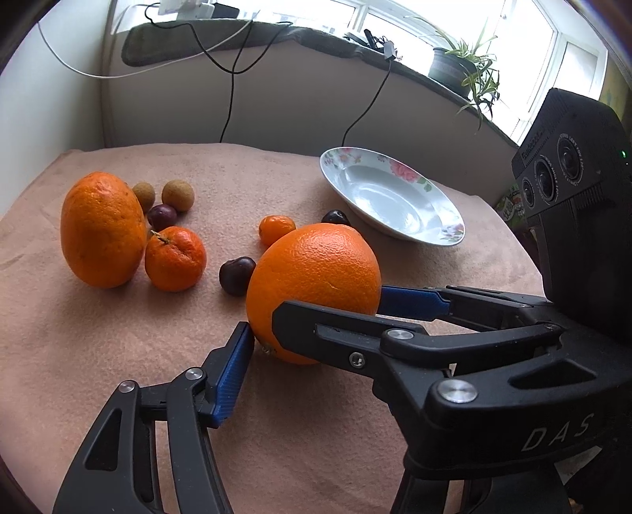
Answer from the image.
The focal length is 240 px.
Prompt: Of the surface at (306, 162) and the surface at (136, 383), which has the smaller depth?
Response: surface at (136, 383)

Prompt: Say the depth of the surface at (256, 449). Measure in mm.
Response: 88

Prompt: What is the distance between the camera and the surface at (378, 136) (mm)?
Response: 450

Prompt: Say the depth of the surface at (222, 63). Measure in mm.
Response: 277

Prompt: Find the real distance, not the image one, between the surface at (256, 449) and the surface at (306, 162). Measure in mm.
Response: 297

